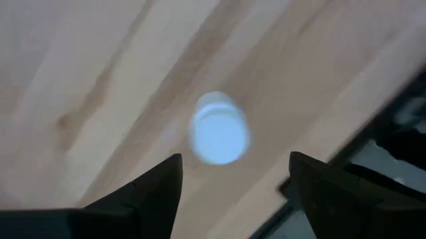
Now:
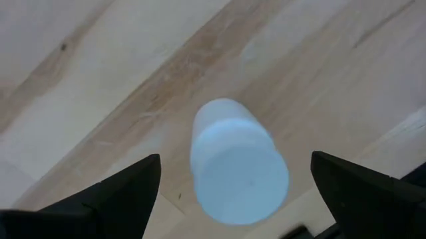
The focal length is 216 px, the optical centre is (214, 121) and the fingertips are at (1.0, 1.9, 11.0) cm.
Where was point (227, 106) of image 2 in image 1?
[214, 96]
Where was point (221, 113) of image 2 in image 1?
[209, 100]
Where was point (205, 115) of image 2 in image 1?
[200, 104]
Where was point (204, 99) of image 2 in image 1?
[199, 93]
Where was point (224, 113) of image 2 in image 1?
[210, 100]
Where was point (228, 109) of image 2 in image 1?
[214, 98]
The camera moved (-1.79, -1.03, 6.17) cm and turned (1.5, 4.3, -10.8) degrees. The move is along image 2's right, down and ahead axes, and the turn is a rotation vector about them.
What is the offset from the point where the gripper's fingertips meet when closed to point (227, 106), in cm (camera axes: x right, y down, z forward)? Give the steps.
In image 1: (214, 96)
Lens distortion: small
Corrected for the turn = (214, 96) rotated by (-1.5, -4.3, 10.8) degrees = (202, 101)
Shift in x = 202 - 227 = -25 px
Pixels from centre = 202 - 214 = -12 px
Depth = (focal length * move right - pixels from centre * move ahead) / shift = (216 * (-1.79) - (-12) * 6.17) / (-25) = (-386.64 - (-74.04)) / (-25) = -312.6 / (-25) = 12.5 cm
Right of the camera = (x - centre x) * depth / focal length = (227 - 214) * 12.5 / 216 = 0.8 cm
Down from the camera = (y - centre y) * depth / focal length = (106 - 121) * 12.5 / 216 = -0.9 cm
Offset = (right, down, depth) - fingertips = (0.8, -0.9, 12.5) - (1.0, 1.9, 11.0) = (-0.2, -2.8, 1.5) cm
Between the fingers? no
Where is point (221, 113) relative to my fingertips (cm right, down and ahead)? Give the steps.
In image 1: (209, 100)
Lens distortion: small
Corrected for the turn = (209, 100) rotated by (-1.5, -4.3, 10.8) degrees = (196, 104)
Shift in x = 196 - 221 = -25 px
Pixels from centre = 196 - 214 = -18 px
Depth = (focal length * move right - pixels from centre * move ahead) / shift = (216 * (-1.79) - (-18) * 6.17) / (-25) = (-386.64 - (-111.06)) / (-25) = -275.58 / (-25) = 11.0 cm
Right of the camera = (x - centre x) * depth / focal length = (221 - 214) * 11.0 / 216 = 0.4 cm
Down from the camera = (y - centre y) * depth / focal length = (113 - 121) * 11.0 / 216 = -0.4 cm
Offset = (right, down, depth) - fingertips = (0.4, -0.4, 11.0) - (1.0, 1.9, 11.0) = (-0.6, -2.3, 0.0) cm
Between the fingers? no
